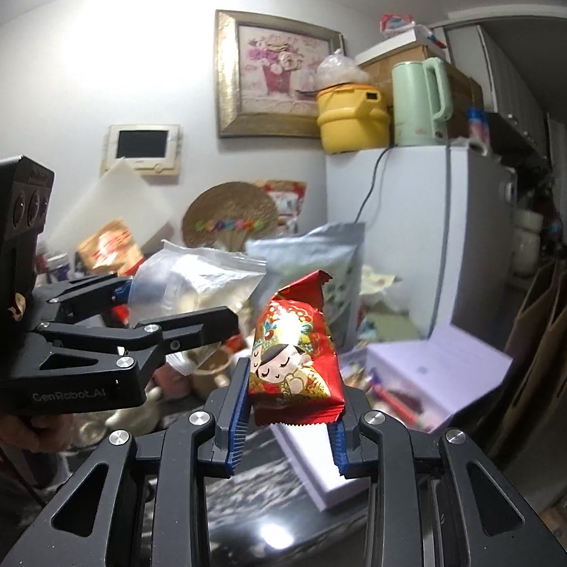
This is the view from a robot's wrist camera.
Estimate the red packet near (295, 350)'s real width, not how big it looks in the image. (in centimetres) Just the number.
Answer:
3.2
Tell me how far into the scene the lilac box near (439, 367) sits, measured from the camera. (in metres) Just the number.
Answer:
0.449
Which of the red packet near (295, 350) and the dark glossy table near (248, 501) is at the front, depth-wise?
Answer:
red packet
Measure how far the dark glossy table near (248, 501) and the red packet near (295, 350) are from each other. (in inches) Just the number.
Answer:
12.3
